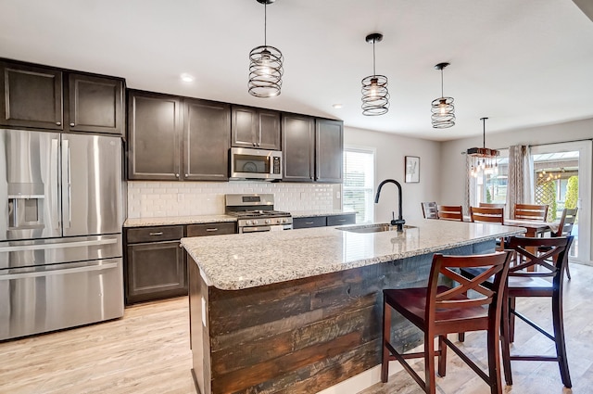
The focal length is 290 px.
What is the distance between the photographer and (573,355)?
7.23 ft

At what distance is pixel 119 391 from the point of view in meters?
1.86

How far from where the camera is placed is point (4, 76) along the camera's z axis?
255 centimetres

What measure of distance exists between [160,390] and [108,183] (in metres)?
1.89

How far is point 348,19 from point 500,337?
2.33 m

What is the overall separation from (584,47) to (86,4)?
12.0 ft

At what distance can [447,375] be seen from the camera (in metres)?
1.96

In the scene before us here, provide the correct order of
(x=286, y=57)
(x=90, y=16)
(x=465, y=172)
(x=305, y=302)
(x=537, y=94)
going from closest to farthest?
(x=305, y=302) → (x=90, y=16) → (x=286, y=57) → (x=537, y=94) → (x=465, y=172)

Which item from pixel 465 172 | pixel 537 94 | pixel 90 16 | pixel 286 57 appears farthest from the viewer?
pixel 465 172

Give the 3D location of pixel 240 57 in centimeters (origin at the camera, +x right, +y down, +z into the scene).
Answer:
(-49, -122, 259)

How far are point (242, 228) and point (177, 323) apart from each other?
1.23 metres

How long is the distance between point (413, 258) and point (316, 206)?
9.82 feet

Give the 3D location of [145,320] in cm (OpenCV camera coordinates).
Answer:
(-147, 120, 286)

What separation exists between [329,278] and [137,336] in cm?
199

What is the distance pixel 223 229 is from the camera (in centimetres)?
353

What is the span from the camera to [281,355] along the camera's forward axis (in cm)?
147

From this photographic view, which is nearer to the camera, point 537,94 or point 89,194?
point 89,194

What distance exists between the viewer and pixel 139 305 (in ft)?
10.5

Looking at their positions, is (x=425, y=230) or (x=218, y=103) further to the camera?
(x=218, y=103)

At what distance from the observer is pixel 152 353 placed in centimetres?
228

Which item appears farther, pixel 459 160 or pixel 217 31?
pixel 459 160

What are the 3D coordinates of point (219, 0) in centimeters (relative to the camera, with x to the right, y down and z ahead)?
(-47, -120, 180)

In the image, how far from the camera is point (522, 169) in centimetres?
532
